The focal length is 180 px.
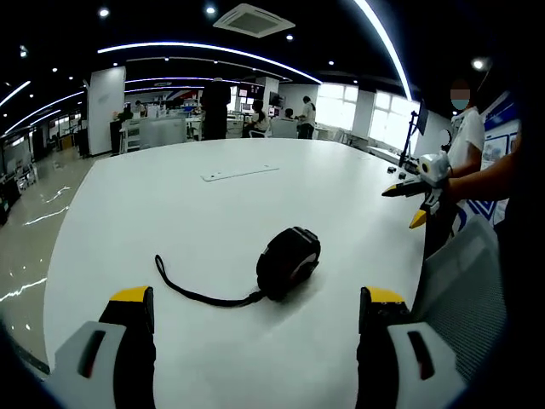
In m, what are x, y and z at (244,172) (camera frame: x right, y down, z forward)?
(-0.068, -0.121, 0.600)

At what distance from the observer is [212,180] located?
51.3 centimetres

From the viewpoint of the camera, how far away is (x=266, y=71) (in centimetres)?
507.3

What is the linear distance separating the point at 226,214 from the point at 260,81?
779.4 cm

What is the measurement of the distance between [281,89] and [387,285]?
8226 mm

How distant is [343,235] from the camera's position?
0.356 metres

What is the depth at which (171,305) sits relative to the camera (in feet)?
0.591

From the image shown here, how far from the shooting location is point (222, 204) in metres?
0.406

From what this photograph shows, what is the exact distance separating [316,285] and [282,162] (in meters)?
0.621

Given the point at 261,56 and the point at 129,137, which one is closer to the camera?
the point at 129,137

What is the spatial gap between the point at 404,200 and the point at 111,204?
41.28 inches

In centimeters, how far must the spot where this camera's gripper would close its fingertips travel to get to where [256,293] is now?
11.4

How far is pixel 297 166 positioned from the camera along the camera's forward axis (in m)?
0.746

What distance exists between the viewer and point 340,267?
0.902 feet

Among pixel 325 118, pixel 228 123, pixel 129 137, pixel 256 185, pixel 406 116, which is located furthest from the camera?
pixel 325 118

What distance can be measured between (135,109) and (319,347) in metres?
6.754

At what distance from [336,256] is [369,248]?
0.301ft

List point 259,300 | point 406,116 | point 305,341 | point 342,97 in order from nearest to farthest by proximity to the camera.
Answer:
point 305,341 < point 259,300 < point 406,116 < point 342,97

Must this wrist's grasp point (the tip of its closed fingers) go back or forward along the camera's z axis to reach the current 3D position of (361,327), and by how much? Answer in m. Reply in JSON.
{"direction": "back", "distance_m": 0.041}

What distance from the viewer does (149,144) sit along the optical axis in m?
1.276

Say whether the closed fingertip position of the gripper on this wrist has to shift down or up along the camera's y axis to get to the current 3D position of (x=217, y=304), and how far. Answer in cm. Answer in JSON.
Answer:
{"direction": "down", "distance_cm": 5.9}

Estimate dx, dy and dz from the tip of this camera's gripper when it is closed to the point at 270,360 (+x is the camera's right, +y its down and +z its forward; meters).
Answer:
(0.002, 0.104, 0.027)

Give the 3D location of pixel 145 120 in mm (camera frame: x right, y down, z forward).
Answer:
(-1078, -789, 1214)

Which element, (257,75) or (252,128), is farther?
(257,75)

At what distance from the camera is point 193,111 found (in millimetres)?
4211

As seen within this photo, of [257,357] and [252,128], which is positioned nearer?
[257,357]

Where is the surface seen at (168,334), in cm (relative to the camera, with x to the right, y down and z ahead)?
(-11.0, 14.4, 14.6)
